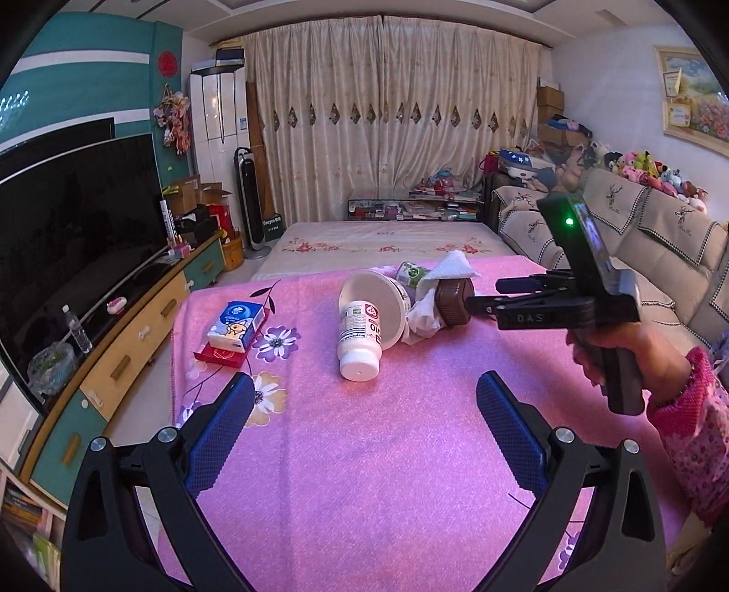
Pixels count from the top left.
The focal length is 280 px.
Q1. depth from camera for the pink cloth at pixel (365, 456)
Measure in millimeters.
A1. ~214 millimeters

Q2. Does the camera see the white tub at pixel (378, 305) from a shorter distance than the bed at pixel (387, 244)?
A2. yep

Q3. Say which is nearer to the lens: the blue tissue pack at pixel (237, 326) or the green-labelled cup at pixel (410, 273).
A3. the blue tissue pack

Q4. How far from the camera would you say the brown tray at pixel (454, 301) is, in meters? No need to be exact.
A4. ~0.31 meters

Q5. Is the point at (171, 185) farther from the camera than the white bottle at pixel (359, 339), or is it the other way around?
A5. the point at (171, 185)

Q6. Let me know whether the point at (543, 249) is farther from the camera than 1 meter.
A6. yep

